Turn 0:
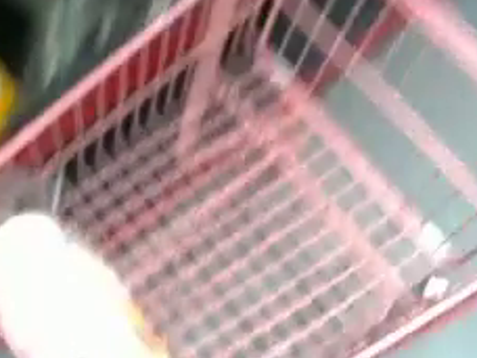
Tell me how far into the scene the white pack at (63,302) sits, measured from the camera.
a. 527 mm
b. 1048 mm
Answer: a. 527 mm
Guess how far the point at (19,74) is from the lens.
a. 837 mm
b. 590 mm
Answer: a. 837 mm
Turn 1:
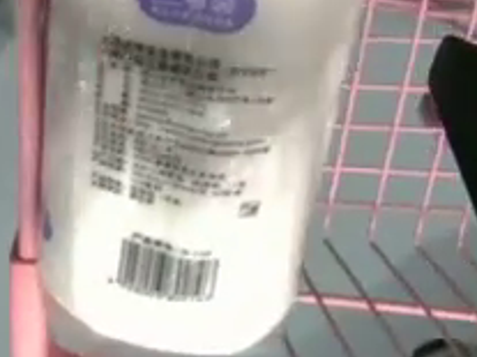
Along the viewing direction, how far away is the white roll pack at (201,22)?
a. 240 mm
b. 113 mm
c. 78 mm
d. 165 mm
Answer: d. 165 mm
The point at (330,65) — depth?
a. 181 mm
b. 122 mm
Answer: a. 181 mm
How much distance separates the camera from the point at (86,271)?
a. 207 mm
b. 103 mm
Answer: a. 207 mm
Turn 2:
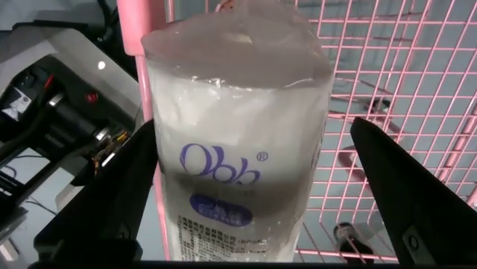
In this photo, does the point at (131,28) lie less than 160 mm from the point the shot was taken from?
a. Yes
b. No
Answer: a. Yes
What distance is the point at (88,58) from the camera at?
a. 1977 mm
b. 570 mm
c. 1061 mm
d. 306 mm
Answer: b. 570 mm
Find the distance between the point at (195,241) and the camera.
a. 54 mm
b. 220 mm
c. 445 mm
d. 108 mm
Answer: d. 108 mm
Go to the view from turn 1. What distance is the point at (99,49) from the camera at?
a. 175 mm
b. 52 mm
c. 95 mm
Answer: a. 175 mm
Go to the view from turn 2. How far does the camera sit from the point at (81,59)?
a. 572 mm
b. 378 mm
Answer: a. 572 mm
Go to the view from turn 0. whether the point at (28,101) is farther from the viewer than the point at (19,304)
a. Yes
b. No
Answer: a. Yes
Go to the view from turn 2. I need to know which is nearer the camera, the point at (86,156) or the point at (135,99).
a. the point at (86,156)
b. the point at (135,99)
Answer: b. the point at (135,99)
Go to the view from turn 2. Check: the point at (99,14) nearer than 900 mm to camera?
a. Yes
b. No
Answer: a. Yes
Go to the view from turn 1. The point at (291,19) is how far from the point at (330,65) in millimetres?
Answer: 18 mm
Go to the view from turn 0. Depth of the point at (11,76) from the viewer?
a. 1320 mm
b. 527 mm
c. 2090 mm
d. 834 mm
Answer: d. 834 mm
